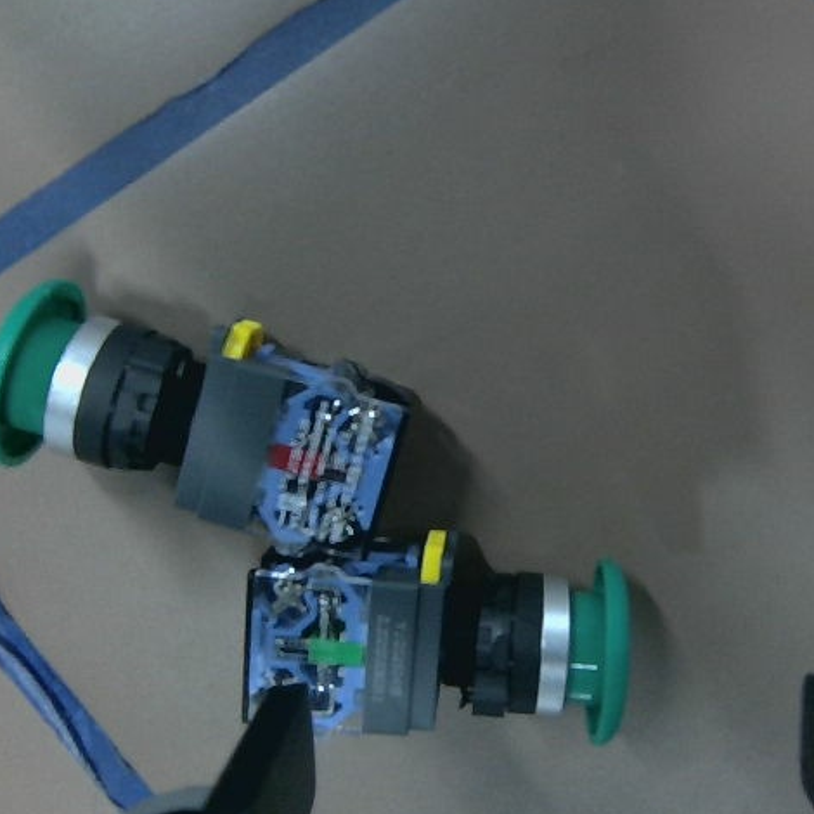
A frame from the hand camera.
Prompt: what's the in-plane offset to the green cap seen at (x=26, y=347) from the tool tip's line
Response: left: 9.8 cm, then up: 7.0 cm

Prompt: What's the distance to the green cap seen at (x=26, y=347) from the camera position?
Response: 15.0 cm

